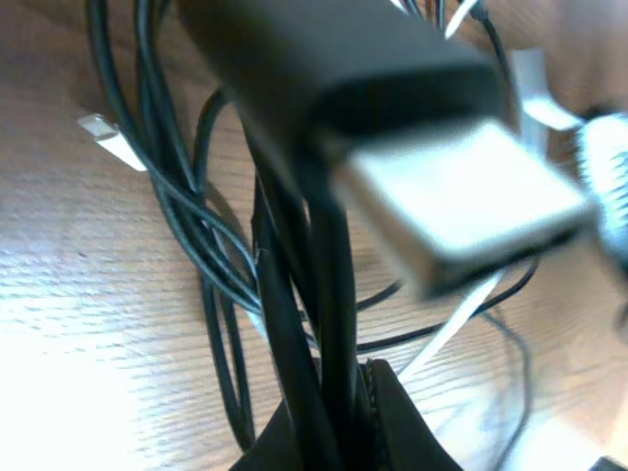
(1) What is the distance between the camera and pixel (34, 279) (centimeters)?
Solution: 13.6cm
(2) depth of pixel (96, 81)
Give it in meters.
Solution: 0.135m
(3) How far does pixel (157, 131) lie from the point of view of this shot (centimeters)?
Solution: 14.6cm
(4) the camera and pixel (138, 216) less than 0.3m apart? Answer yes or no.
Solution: yes
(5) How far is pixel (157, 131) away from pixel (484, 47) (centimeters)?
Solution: 20.2cm
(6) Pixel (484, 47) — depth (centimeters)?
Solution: 24.9cm
